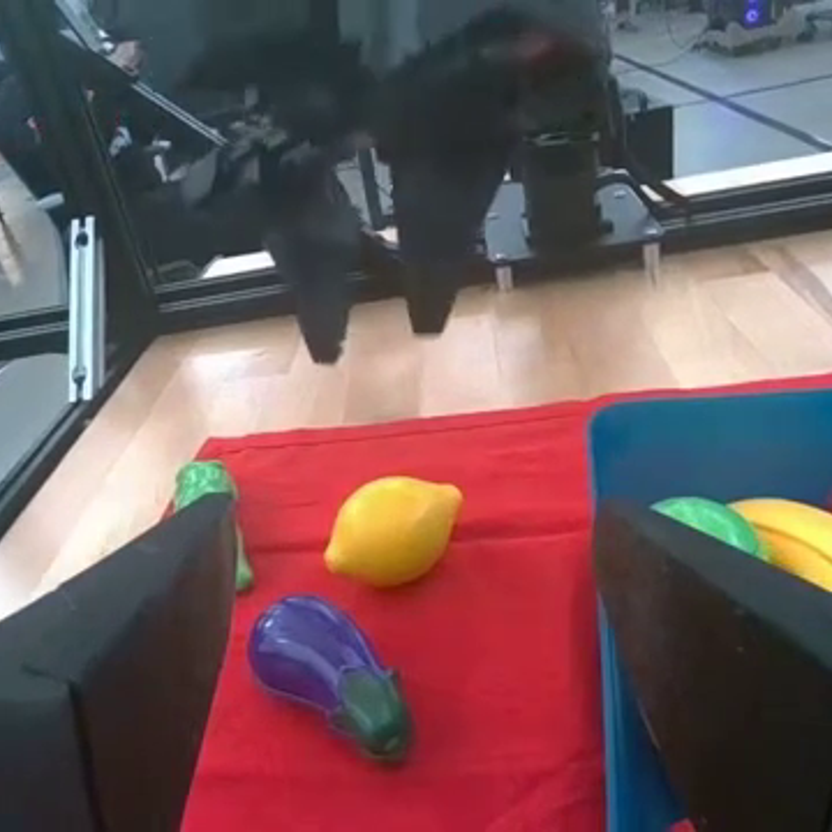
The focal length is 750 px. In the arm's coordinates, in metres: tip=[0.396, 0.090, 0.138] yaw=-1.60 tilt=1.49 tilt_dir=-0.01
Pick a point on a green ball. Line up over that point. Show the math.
Green ball: at (717, 511)
Where the gripper would land: below the picture
Offset right in the picture ≈ 0.090 m
Offset up in the picture ≈ 0.115 m
Picture right, in the arm's axes = (cos(yaw), sin(yaw)) = (cos(-1.60), sin(-1.60)) = (-0.029, -1.000)
Picture up, in the arm's axes = (-sin(yaw), cos(yaw)) = (1.000, -0.029)
Move = offset right × picture right + offset up × picture up = 0.090 × (-0.029, -1.000) + 0.115 × (1.000, -0.029) = (0.112, -0.093) m
Goal = tip + move = (0.396, 0.090) + (0.112, -0.093) = (0.508, -0.003) m
Distance to move = √(0.112² + (-0.093)²) = 0.146 m
Lined up to begin with (within 0.02 m)? 0.146 ≥ 0.02, so no
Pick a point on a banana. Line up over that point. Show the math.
Banana: at (805, 532)
Where the gripper would land: below the picture
Offset right in the picture ≈ 0.117 m
Offset up in the picture ≈ 0.113 m
Picture right, in the arm's axes = (cos(yaw), sin(yaw)) = (cos(-1.60), sin(-1.60)) = (-0.029, -1.000)
Picture up, in the arm's axes = (-sin(yaw), cos(yaw)) = (1.000, -0.029)
Move = offset right × picture right + offset up × picture up = 0.117 × (-0.029, -1.000) + 0.113 × (1.000, -0.029) = (0.110, -0.120) m
Goal = tip + move = (0.396, 0.090) + (0.110, -0.120) = (0.506, -0.030) m
Distance to move = √(0.110² + (-0.120)²) = 0.163 m
Lined up to begin with (within 0.02 m)? 0.163 ≥ 0.02, so no
